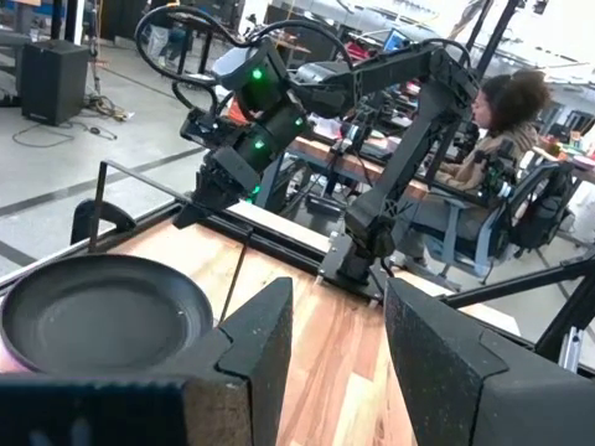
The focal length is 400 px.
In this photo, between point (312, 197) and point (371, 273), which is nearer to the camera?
point (371, 273)

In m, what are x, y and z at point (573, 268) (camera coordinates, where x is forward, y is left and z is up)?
(0.627, -0.442, -0.073)

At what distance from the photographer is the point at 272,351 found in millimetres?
71

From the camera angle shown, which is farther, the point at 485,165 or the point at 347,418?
the point at 485,165

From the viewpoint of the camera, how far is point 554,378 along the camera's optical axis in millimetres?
56

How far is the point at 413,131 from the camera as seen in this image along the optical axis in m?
0.654

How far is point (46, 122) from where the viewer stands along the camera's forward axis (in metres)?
3.128

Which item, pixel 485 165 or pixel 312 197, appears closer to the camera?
pixel 485 165

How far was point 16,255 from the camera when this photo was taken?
70.30 inches

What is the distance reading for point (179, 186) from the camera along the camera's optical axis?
2.920 meters

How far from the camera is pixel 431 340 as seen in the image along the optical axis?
0.242 ft

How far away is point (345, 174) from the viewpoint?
1.739 m

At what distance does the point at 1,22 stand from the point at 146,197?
217.9 cm

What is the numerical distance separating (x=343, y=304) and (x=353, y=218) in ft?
0.500

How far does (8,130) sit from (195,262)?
296.1 centimetres

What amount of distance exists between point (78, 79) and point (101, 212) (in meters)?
3.232

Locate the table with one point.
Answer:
[341, 359]

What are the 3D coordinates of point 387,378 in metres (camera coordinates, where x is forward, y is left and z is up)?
(0.572, -0.130, -0.224)
